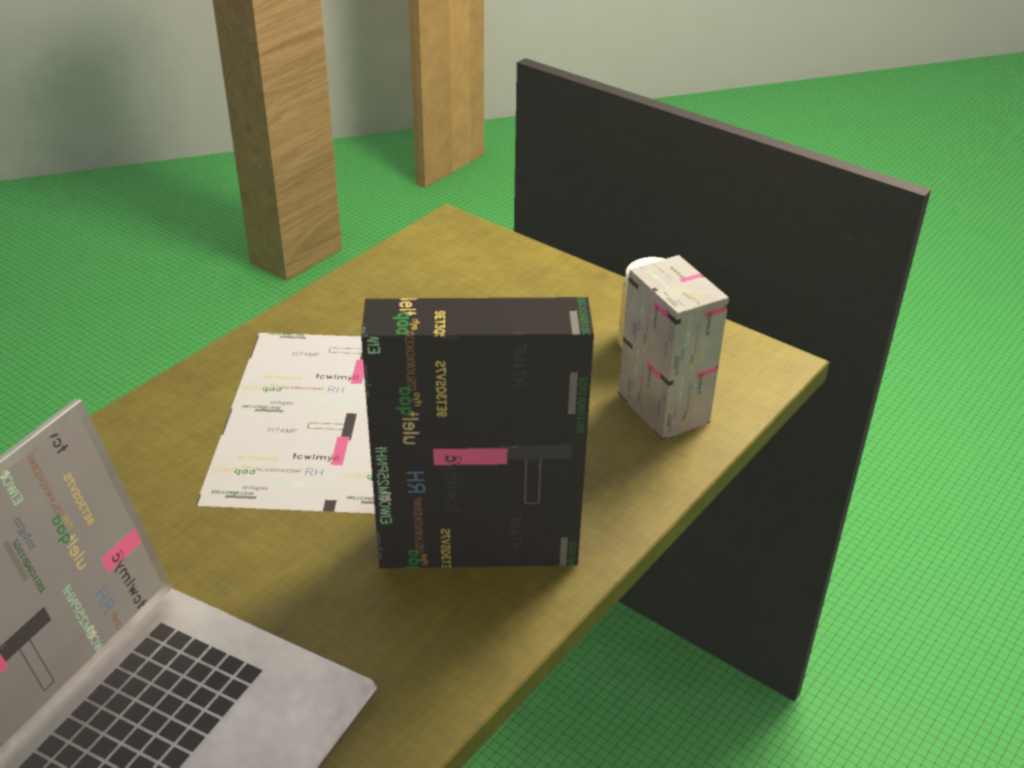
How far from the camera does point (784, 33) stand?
3.866 meters

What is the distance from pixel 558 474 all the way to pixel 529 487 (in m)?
0.030

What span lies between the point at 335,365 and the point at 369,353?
1.360 feet

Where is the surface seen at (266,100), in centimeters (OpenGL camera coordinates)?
(-55.2, 63.8, -268.8)

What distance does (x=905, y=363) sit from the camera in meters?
2.755

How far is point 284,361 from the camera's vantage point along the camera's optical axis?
1.384m

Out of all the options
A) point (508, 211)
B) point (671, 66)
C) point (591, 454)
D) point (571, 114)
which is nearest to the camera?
point (591, 454)

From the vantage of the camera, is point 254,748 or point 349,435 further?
point 349,435

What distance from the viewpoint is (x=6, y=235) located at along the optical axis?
3.142m

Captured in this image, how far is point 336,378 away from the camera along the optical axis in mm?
1361

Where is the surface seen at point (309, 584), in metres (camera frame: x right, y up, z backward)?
(-0.189, -0.187, -1.115)

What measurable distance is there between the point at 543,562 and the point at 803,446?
2.323 ft

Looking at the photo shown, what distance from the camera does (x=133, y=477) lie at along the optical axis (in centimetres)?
122.6

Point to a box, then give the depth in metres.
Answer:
(477, 428), 1.028 metres

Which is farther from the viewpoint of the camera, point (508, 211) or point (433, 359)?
point (508, 211)

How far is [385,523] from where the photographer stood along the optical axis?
1094mm

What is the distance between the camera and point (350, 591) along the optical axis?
110.9 centimetres

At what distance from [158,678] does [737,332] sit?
2.563 feet
